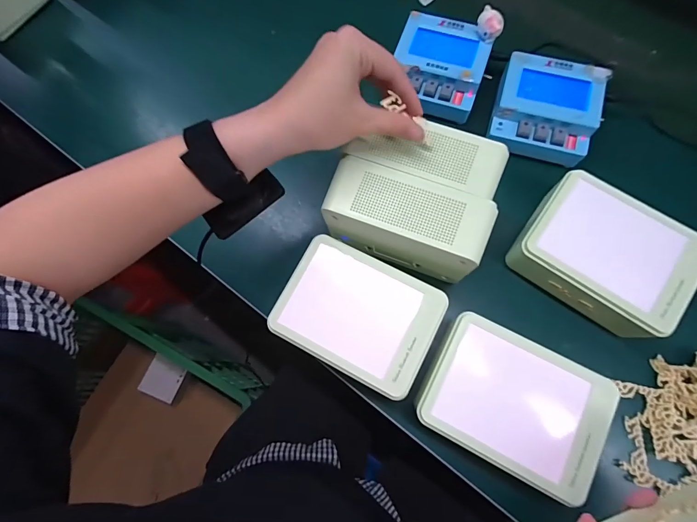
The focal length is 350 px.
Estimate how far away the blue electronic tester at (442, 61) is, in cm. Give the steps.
Edge pixels: (456, 20), (425, 114)
Actual size ≈ 11.4 cm
Apparent size = √((456 − 425)² + (114 − 20)²) = 99 px
Distance from the camera = focal length × actual size / apparent size = 350 × 11.4 / 99 = 40.3 cm
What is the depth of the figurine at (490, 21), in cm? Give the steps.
Edge pixels: (488, 4), (488, 42)
Actual size ≈ 4.1 cm
Apparent size = 42 − 4 = 38 px
Distance from the camera = focal length × actual size / apparent size = 350 × 4.1 / 38 = 37.8 cm
